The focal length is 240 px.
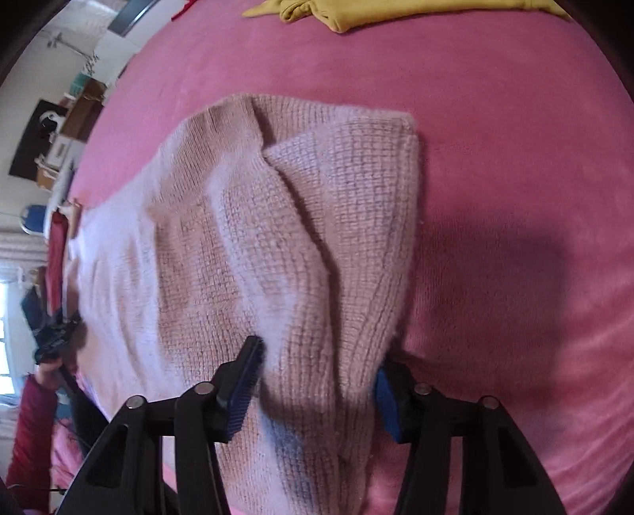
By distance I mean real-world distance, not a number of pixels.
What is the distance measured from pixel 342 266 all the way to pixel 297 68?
0.166 meters

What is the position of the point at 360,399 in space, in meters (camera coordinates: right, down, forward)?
(0.021, 0.056, 0.095)

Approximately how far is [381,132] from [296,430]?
0.139 metres

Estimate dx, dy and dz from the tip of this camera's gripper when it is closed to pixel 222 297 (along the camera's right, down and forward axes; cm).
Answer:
(-5.3, -2.2, 0.4)

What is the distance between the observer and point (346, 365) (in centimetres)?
9.7

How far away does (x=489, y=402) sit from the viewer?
0.058 meters

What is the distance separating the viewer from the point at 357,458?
0.098 metres

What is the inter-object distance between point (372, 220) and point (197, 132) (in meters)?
0.141

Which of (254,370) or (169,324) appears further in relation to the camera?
(169,324)

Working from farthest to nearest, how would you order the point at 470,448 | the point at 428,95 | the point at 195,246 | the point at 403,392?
the point at 195,246 → the point at 428,95 → the point at 403,392 → the point at 470,448

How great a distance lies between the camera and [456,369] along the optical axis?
0.307 ft

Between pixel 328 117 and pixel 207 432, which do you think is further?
pixel 328 117

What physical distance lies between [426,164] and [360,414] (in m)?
0.123

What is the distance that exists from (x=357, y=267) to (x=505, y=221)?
0.077 metres

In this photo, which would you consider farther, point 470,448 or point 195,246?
point 195,246

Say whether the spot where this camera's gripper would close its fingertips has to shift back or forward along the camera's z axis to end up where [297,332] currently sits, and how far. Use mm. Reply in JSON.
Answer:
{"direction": "back", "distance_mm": 30}

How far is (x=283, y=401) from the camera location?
0.095 meters

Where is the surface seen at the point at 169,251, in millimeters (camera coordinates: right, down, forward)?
(-103, -14, 152)

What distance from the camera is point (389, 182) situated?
3.81 inches

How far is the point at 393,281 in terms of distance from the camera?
0.098 m

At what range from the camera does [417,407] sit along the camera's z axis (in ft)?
0.221

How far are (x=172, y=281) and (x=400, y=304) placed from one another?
14.4cm

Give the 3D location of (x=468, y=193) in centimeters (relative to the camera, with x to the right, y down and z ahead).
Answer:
(7.3, -3.7, 9.4)

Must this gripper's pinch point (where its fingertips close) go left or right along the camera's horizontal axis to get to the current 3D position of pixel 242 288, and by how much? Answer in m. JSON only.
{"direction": "left", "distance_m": 0.038}

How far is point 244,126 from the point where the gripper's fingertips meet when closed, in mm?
137

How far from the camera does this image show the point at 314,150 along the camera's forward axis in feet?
0.360

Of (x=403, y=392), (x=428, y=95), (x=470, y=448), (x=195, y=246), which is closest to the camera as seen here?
(x=470, y=448)
